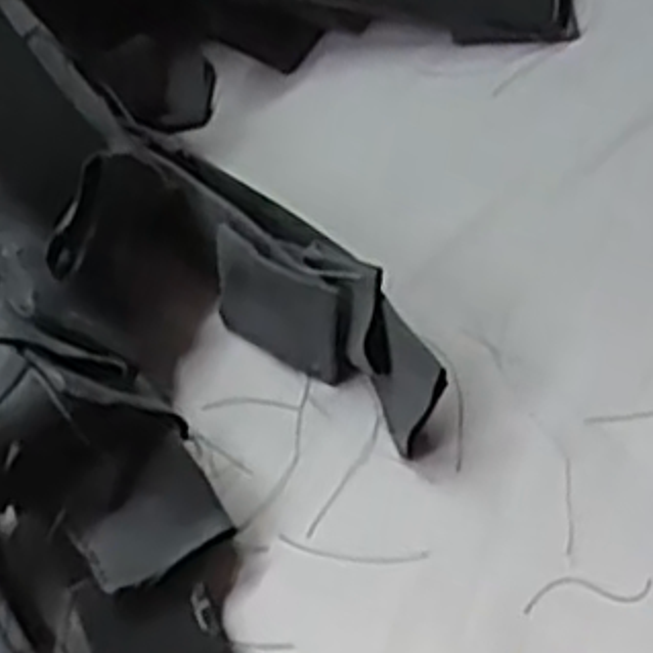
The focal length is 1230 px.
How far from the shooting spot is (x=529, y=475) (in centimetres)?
39.4

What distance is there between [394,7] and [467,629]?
0.27 meters

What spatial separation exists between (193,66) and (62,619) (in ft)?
0.82

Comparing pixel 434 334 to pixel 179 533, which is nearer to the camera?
pixel 179 533

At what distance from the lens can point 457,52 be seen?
51.2 cm

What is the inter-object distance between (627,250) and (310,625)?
0.18m

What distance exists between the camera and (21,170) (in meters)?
0.44

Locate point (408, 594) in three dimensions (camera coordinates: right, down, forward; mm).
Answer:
(25, 82, 374)

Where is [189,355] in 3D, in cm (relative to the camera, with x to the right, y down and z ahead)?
(-4.8, 1.0, 43.9)

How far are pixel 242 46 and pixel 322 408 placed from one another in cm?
18.3

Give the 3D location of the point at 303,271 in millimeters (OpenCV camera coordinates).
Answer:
(-7, -18, 396)

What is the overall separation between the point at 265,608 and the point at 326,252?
11.4cm

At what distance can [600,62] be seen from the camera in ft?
1.65

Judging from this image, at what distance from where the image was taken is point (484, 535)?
0.38m

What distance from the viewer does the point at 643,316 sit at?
421mm

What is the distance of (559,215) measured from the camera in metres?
0.46

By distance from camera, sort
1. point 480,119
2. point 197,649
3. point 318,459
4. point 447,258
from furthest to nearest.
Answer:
point 480,119
point 447,258
point 318,459
point 197,649

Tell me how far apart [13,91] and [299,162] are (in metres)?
0.11

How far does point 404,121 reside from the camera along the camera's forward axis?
0.49 metres

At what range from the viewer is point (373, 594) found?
37.5 cm

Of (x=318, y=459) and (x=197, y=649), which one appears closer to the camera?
(x=197, y=649)

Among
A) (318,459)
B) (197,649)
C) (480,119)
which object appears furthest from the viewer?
(480,119)
